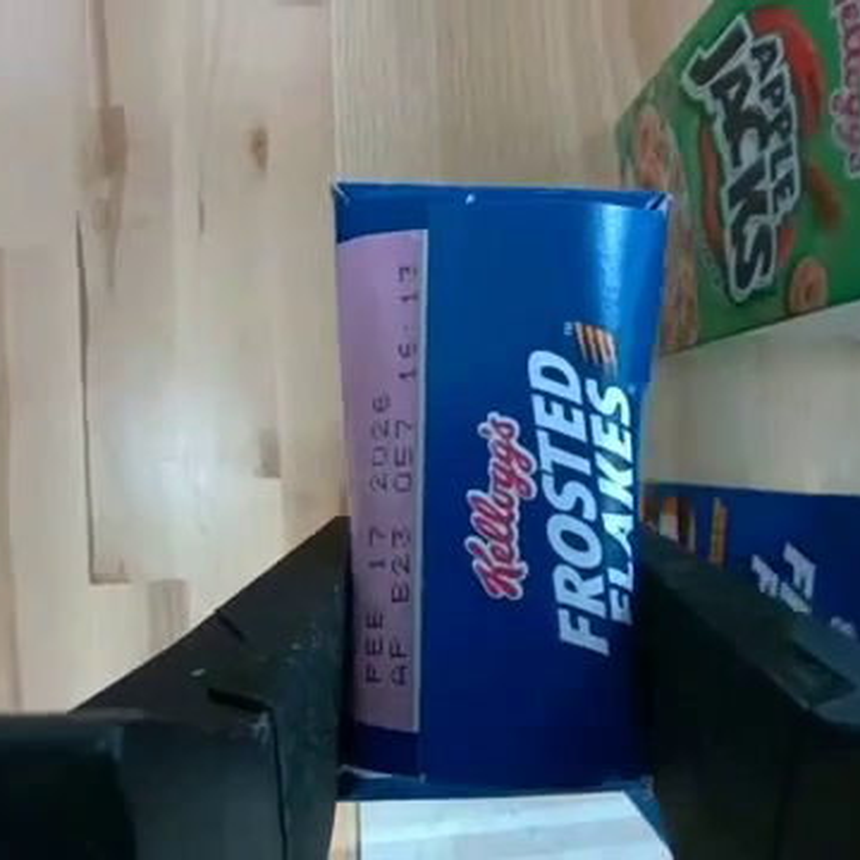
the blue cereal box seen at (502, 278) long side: 66 mm
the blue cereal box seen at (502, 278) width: 33 mm
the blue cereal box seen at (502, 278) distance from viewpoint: 87 mm
